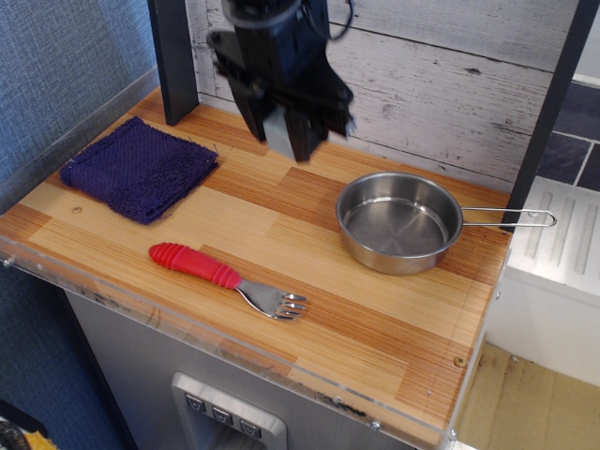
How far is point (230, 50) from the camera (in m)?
0.331
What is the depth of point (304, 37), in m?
0.305
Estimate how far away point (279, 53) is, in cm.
29.4
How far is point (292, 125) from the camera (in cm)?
33.0
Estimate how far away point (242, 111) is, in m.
0.358
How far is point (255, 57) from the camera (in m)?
0.306
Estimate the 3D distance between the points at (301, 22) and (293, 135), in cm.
6.7
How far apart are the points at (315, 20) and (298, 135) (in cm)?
6.5
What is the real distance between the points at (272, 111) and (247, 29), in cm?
9.7
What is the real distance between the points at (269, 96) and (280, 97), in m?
0.011
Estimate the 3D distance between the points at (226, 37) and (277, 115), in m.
0.063
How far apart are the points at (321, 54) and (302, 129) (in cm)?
4.3
